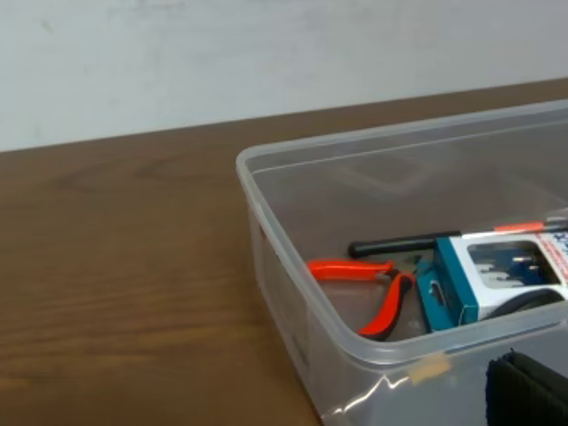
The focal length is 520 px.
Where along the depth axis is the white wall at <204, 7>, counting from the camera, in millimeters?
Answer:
527
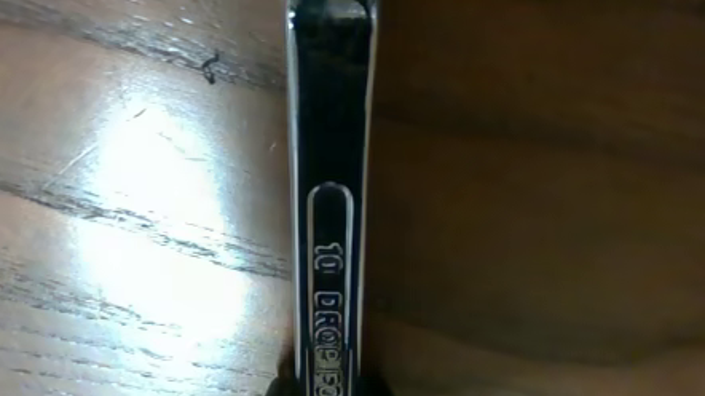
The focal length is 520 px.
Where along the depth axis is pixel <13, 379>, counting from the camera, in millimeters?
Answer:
97
